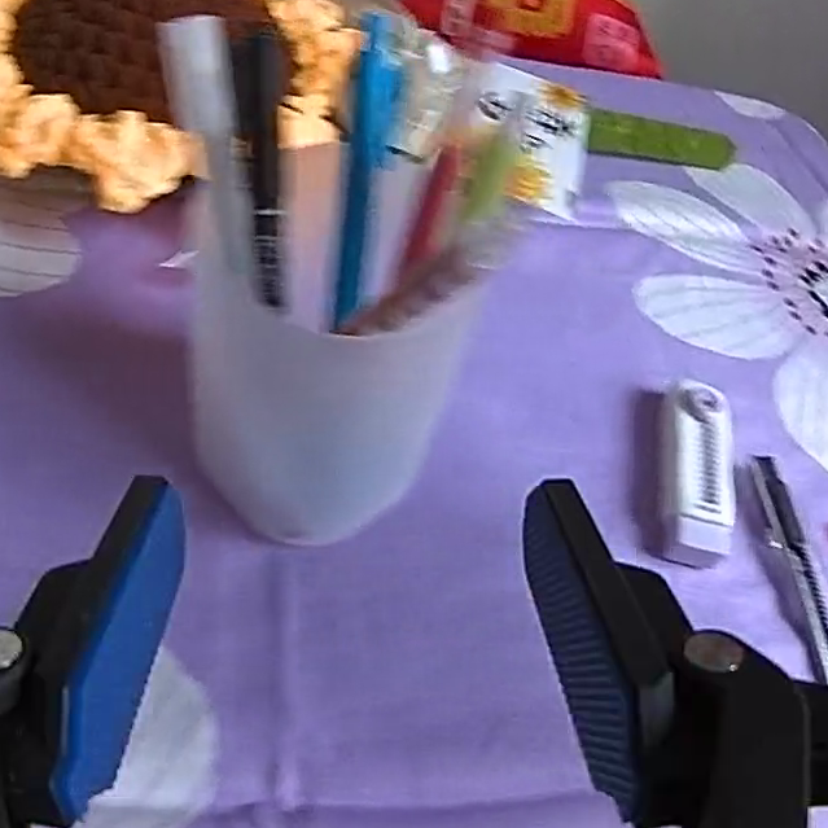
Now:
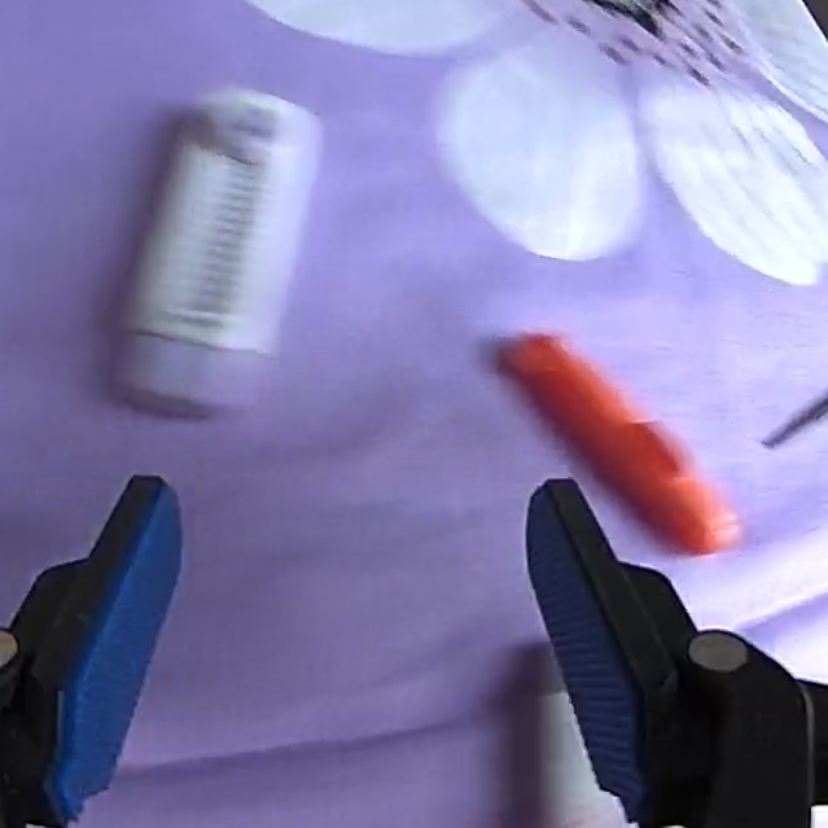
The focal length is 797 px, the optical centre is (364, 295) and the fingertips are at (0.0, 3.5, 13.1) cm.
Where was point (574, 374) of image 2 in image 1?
out of view
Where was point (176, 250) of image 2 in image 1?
[687, 470]
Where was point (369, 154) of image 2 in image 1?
[744, 420]
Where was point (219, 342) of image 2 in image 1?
[720, 520]
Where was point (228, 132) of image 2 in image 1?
[699, 405]
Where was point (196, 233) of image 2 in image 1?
[694, 461]
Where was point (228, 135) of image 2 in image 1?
[699, 406]
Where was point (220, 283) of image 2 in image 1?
[712, 488]
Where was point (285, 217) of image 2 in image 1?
[725, 453]
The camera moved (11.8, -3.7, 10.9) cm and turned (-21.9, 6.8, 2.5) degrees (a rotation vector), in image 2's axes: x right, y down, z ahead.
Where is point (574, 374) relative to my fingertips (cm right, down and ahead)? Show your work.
In image 1: out of view, so can't triangulate
Depth by eye ~ 17.4 cm
Right of the camera = (x - centre x) * depth / focal length = (574 - 364) * 17.4 / 797 = 4.6 cm
Down from the camera = (y - centre y) * depth / focal length = (374 - 295) * 17.4 / 797 = 1.7 cm
From the fingertips = (right, down, depth) - fingertips = (4.6, 1.7, 17.4) - (0.0, 3.5, 13.1) = (4.6, -1.8, 4.3) cm
If I closed now, would that point be between the fingertips? no
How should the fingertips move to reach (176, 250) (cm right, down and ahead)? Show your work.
In image 1: (687, 470)
Lens distortion: too large to triangulate
Depth by eye ~ 16.1 cm
Right of the camera = (x - centre x) * depth / focal length = (176 - 364) * 16.1 / 797 = -3.8 cm
Down from the camera = (y - centre y) * depth / focal length = (250 - 295) * 16.1 / 797 = -0.9 cm
From the fingertips = (right, down, depth) - fingertips = (-3.8, -0.9, 16.1) - (0.0, 3.5, 13.1) = (-3.8, -4.4, 3.0) cm
If I closed now, would that point be between the fingertips? no
